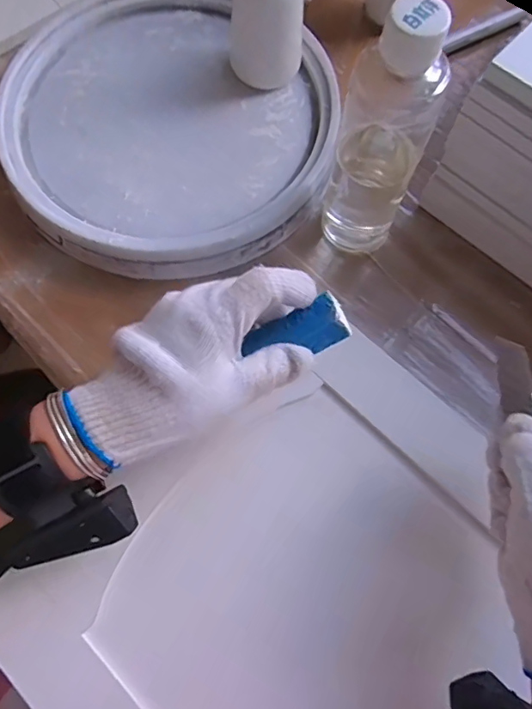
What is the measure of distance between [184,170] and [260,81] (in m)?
0.111

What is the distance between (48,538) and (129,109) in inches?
14.32

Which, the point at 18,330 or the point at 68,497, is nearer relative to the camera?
the point at 68,497

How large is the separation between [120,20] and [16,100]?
0.427 feet

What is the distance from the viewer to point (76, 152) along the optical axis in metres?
0.428

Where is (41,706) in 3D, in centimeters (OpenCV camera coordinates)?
(-14.9, 23.5, 32.8)

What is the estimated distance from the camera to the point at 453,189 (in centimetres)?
54.9

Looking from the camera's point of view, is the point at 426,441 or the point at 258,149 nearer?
the point at 426,441

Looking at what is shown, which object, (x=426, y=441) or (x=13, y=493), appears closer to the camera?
(x=13, y=493)

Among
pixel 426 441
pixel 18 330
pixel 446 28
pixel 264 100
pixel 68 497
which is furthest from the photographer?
pixel 264 100

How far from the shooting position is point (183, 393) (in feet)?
0.859

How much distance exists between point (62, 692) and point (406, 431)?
0.298m

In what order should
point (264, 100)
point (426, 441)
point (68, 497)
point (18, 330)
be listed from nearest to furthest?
point (68, 497), point (426, 441), point (18, 330), point (264, 100)

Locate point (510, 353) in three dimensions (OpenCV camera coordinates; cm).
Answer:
(14.7, -0.1, 30.0)

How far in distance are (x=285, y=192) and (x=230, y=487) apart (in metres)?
0.239

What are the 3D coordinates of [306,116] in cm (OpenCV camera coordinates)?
(3.6, -21.2, 44.5)

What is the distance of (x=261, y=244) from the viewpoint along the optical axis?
1.354 feet

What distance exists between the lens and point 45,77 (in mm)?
456

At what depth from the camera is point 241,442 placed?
365mm

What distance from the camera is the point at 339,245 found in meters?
0.432

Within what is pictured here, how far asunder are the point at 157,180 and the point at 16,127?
13.3 cm

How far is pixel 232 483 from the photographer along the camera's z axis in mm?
359

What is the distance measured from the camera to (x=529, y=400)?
0.968ft
